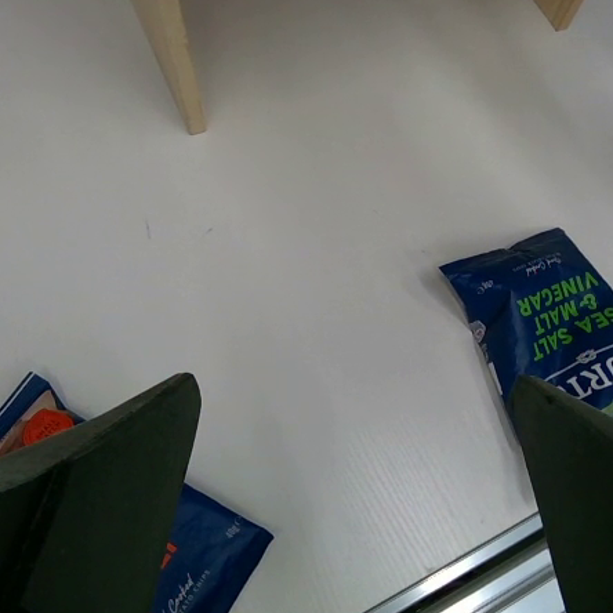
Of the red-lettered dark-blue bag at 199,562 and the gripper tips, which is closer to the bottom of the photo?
the red-lettered dark-blue bag at 199,562
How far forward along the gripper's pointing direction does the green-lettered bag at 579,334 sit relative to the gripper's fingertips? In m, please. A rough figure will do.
approximately 0.17 m
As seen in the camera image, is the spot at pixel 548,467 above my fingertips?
no
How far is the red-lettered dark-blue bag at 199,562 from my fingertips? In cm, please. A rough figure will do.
approximately 24 cm
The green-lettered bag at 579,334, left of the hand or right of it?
right
